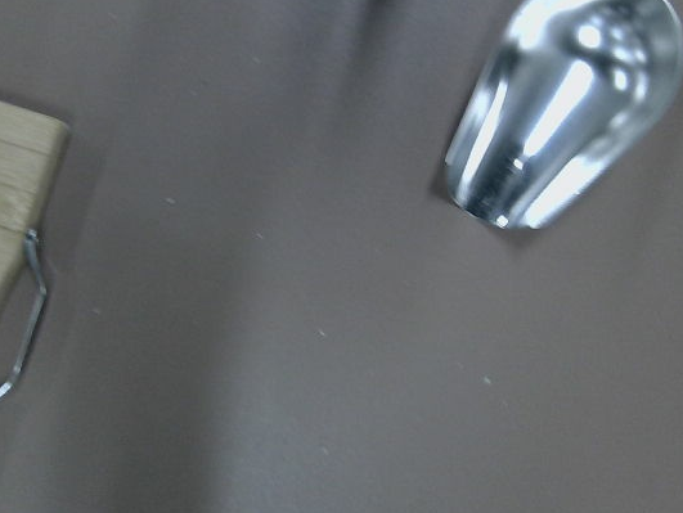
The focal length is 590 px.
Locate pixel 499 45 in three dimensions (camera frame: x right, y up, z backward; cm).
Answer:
(8.8, 11.8, -33.1)

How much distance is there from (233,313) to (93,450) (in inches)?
4.32

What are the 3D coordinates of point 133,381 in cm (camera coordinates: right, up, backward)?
(-11.8, -7.1, -33.7)

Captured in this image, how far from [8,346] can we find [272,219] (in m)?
0.16

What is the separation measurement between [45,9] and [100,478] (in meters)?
0.27

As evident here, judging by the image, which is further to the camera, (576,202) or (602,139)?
(576,202)

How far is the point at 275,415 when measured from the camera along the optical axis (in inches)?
13.58

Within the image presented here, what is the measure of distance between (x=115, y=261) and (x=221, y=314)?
0.07 meters

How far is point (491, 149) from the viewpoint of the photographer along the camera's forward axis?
1.087 feet

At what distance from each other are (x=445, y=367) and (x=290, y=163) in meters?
0.15

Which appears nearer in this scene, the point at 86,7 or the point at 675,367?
the point at 86,7

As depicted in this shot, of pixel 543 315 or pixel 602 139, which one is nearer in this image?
pixel 602 139

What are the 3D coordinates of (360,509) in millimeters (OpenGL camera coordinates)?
(11, -147, -350)

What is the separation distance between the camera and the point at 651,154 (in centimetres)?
36.4

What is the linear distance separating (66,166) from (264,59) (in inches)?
5.06

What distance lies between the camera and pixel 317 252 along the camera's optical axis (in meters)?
0.35

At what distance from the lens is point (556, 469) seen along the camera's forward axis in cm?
36.1

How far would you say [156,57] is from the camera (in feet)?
1.10

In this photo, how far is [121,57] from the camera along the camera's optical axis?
33.5cm

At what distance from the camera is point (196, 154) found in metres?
0.34

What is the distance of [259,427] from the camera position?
1.129 feet
